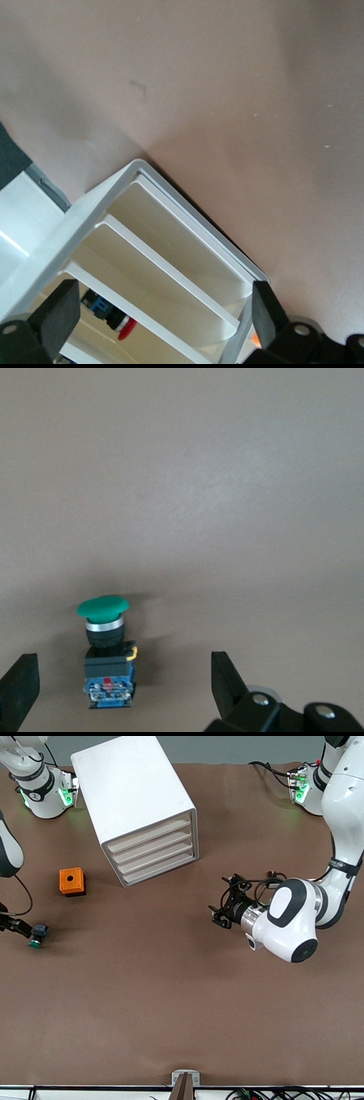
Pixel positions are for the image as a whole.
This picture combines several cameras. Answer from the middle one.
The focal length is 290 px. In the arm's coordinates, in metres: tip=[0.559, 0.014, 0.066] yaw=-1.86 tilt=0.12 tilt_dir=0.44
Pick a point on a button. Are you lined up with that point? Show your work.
Button: pixel (107, 655)
Where the gripper would land: (137, 624)
Error right in the image ≈ -0.020 m
Error up in the image ≈ -0.017 m
Image right, in the arm's axes = (cos(yaw), sin(yaw)) = (cos(-1.86), sin(-1.86)) = (-0.285, -0.958)
Image up, in the arm's axes = (-sin(yaw), cos(yaw)) = (0.958, -0.285)
Move = error right × image right + error up × image up = -0.020 × (-0.285, -0.958) + (-0.017) × (0.958, -0.285) = (-0.011, 0.024) m
Target = tip + move = (0.559, 0.014) + (-0.011, 0.024) = (0.548, 0.038) m
Length of the move = √((-0.011)² + 0.024²) = 0.026 m
Lined up (within 0.02 m)? 0.026 ≥ 0.02, so no
